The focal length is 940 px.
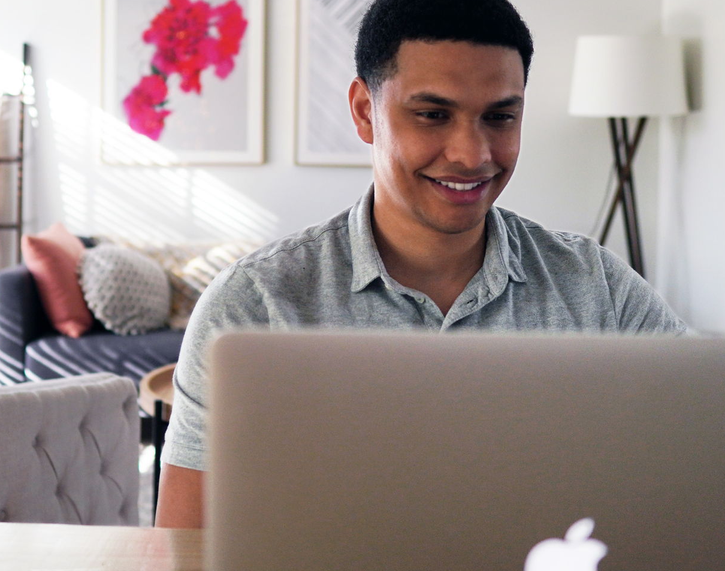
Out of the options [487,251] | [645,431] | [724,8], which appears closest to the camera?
[645,431]

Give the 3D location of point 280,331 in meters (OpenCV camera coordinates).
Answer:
(-0.05, 0.03, 0.55)

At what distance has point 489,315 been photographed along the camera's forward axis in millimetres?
1231

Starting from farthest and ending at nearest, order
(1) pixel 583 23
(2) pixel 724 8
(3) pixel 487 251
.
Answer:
(1) pixel 583 23 > (2) pixel 724 8 > (3) pixel 487 251

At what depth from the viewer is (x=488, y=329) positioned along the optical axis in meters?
1.22

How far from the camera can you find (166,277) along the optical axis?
431 cm

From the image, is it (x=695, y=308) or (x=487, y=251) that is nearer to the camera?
(x=487, y=251)

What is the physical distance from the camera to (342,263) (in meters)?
1.26

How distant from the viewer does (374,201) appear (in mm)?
1289

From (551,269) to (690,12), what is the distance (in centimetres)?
358

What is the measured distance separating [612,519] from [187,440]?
67 cm

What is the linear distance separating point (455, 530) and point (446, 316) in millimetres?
678

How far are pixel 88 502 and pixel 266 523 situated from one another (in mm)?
1410

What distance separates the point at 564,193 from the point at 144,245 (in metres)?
2.14

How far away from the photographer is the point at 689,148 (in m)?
4.44

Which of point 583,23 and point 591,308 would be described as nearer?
point 591,308

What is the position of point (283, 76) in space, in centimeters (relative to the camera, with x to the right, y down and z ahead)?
(-40, -107, 479)

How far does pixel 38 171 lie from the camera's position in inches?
192

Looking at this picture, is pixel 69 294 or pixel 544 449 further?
pixel 69 294

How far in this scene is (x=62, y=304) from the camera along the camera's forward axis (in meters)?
4.06

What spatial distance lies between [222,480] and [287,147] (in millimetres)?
4372

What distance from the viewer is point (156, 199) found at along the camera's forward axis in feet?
16.0

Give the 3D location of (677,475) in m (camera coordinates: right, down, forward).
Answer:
(0.19, 0.11, 0.55)
